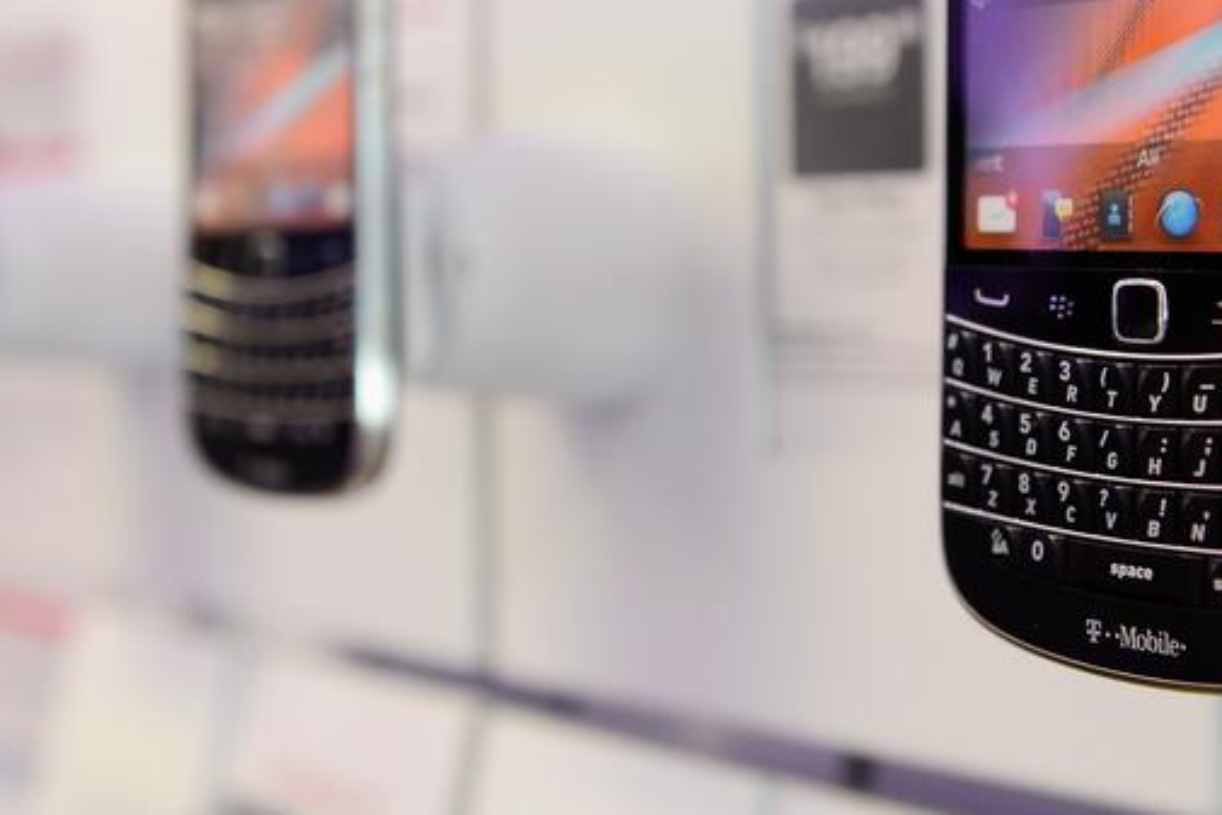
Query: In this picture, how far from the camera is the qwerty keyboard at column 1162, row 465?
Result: The depth is 14 inches.
